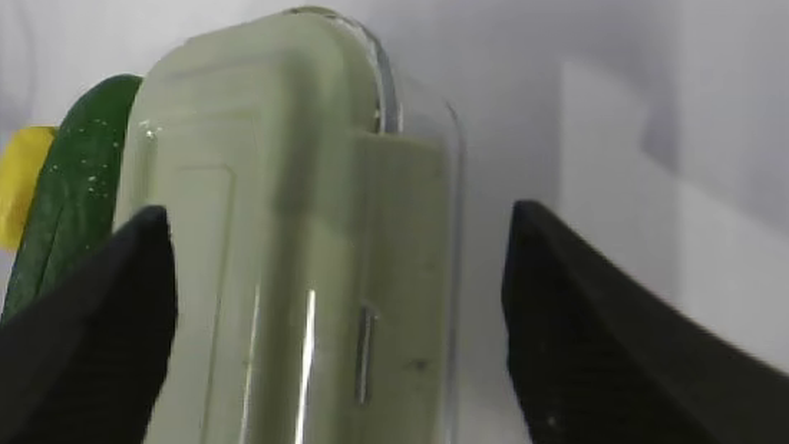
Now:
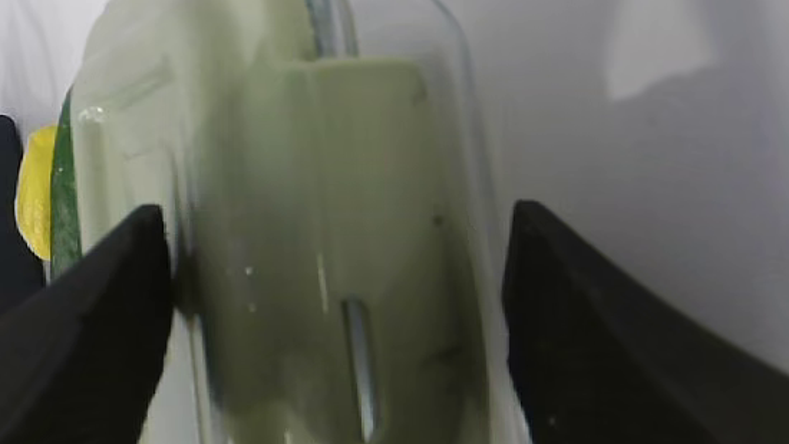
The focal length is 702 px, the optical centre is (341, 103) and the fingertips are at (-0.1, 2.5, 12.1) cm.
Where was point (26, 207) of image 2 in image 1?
out of view
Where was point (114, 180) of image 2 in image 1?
[158, 186]
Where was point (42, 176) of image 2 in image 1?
[25, 169]
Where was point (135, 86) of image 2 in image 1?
[207, 115]
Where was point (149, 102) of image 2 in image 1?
[219, 130]
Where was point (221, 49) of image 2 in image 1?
[305, 108]
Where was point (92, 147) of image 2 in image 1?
[145, 155]
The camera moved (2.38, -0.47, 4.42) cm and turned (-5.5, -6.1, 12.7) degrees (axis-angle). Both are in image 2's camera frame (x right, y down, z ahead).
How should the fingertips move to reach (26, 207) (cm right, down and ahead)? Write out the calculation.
Match in image 1: out of view, so can't triangulate
Depth by eye ≈ 32.4 cm
Right of the camera = (x - centre x) * depth / focal length = (26 - 341) * 32.4 / 702 = -14.5 cm
Down from the camera = (y - centre y) * depth / focal length = (207 - 103) * 32.4 / 702 = 4.8 cm
Offset = (right, down, depth) - fingertips = (-14.5, 4.8, 32.4) - (-0.1, 2.5, 12.1) = (-14.4, 2.3, 20.3) cm
Between the fingers? no
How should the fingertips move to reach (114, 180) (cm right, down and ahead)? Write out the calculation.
Match in image 1: (158, 186)
Lens distortion: small
With the camera's turn undone = (158, 186) rotated by (5.5, 6.1, -12.7) degrees = (251, 147)
Disparity in x = 251 - 114 = 137 px
Pixels from centre = 251 - 341 = -90 px
Depth = (focal length * move right - pixels from centre * move ahead) / disparity = (702 * 2.38 - (-90) * 4.42) / 137 = (1670.76 - (-397.8)) / 137 = 2068.56 / 137 = 15.1 cm
Right of the camera = (x - centre x) * depth / focal length = (114 - 341) * 15.1 / 702 = -4.9 cm
Down from the camera = (y - centre y) * depth / focal length = (180 - 103) * 15.1 / 702 = 1.7 cm
Offset = (right, down, depth) - fingertips = (-4.9, 1.7, 15.1) - (-0.1, 2.5, 12.1) = (-4.8, -0.8, 3.0) cm
Between the fingers? no
